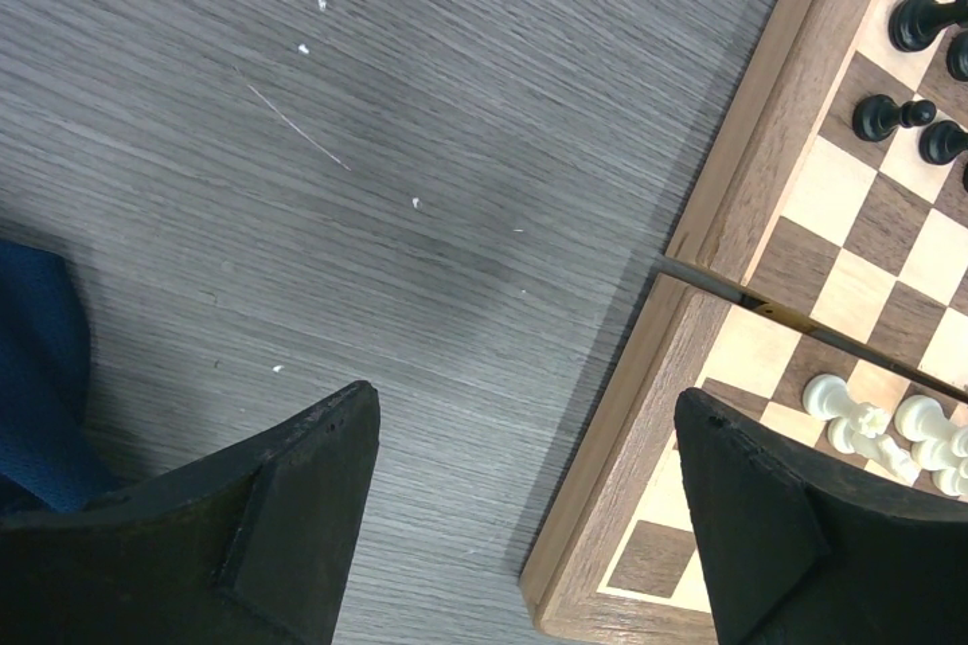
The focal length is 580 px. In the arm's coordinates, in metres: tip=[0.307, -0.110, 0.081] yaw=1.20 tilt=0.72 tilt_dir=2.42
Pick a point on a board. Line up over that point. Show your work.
Board: pixel (881, 254)
Going straight down, the gripper lands at: (475, 340)
Gap right in the picture ≈ 0.148 m
Gap up in the picture ≈ 0.031 m
Picture right, in the arm's axes = (cos(yaw), sin(yaw)) = (cos(1.20), sin(1.20)) = (0.362, 0.932)
Picture up, in the arm's axes = (-sin(yaw), cos(yaw)) = (-0.932, 0.362)
Move = gap right × picture right + gap up × picture up = 0.148 × (0.362, 0.932) + 0.031 × (-0.932, 0.362) = (0.025, 0.149) m
Target = tip + move = (0.307, -0.110) + (0.025, 0.149) = (0.332, 0.039) m
Distance to move = √(0.025² + 0.149²) = 0.151 m
Already lined up (within 0.02 m)? 0.151 ≥ 0.02, so no
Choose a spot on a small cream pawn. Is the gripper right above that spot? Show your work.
Small cream pawn: pixel (830, 403)
Going straight down, the gripper lands at: (475, 340)
Gap right in the picture ≈ 0.127 m
Gap up in the picture ≈ -0.025 m
Picture right, in the arm's axes = (cos(yaw), sin(yaw)) = (cos(1.20), sin(1.20)) = (0.362, 0.932)
Picture up, in the arm's axes = (-sin(yaw), cos(yaw)) = (-0.932, 0.362)
Move = gap right × picture right + gap up × picture up = 0.127 × (0.362, 0.932) + (-0.025) × (-0.932, 0.362) = (0.069, 0.109) m
Target = tip + move = (0.307, -0.110) + (0.069, 0.109) = (0.376, -0.001) m
Distance to move = √(0.069² + 0.109²) = 0.129 m
Lined up (within 0.02 m)? 0.129 ≥ 0.02, so no
